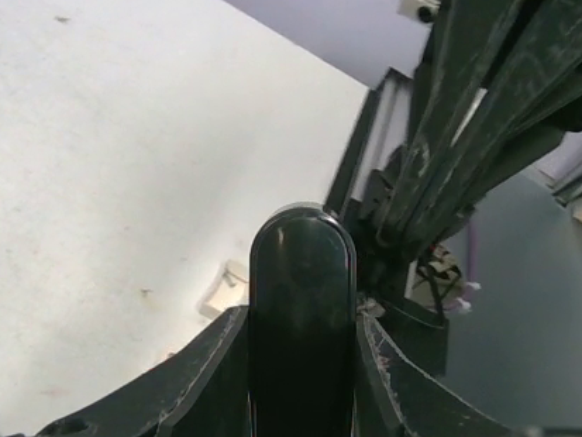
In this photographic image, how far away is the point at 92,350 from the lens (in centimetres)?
39.3

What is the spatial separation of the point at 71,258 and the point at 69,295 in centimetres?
3.1

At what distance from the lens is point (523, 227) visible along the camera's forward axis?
69.3 cm

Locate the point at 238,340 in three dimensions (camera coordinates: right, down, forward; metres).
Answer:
(-0.011, 0.027, 0.122)

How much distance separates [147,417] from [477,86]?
10.9cm

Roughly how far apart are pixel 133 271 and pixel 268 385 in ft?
1.217

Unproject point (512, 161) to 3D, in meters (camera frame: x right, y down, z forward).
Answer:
(0.069, -0.018, 0.172)

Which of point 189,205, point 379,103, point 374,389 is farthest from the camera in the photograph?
point 379,103

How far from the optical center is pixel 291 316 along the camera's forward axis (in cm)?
13.8

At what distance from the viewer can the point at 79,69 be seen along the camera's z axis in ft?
1.801

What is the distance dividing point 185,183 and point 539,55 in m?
0.415

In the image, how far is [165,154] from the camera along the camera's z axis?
52.8 centimetres

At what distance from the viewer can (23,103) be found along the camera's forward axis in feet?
1.637

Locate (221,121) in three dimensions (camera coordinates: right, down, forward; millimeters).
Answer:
(-70, -99, 586)

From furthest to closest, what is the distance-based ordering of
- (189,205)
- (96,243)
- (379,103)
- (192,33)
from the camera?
(379,103) → (192,33) → (189,205) → (96,243)

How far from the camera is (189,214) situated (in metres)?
0.498

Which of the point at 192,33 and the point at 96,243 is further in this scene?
the point at 192,33

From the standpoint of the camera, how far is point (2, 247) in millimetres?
413

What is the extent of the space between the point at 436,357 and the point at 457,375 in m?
0.028

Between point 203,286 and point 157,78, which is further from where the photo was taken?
point 157,78

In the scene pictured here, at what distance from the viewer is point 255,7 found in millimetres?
757

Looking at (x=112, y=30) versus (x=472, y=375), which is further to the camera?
(x=112, y=30)

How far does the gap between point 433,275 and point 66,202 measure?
35.1 cm
